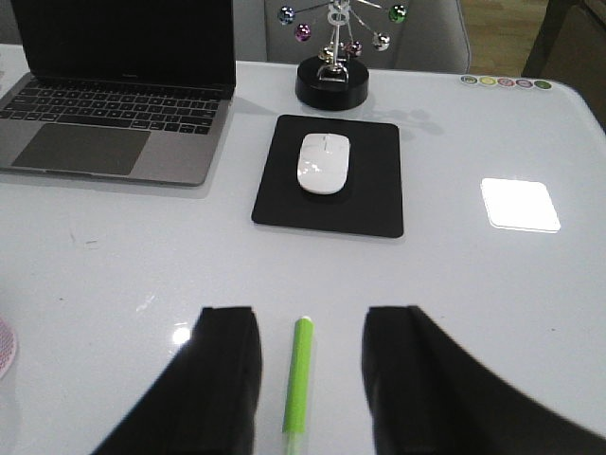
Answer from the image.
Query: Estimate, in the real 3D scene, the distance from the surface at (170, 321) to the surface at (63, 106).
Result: around 37 centimetres
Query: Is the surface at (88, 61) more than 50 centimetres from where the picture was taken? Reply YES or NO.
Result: YES
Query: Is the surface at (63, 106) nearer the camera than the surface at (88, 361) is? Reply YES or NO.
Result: NO
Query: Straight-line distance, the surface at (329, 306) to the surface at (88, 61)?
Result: around 50 centimetres
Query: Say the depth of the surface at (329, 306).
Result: around 43 centimetres
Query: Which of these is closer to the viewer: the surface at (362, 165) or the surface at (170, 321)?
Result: the surface at (170, 321)
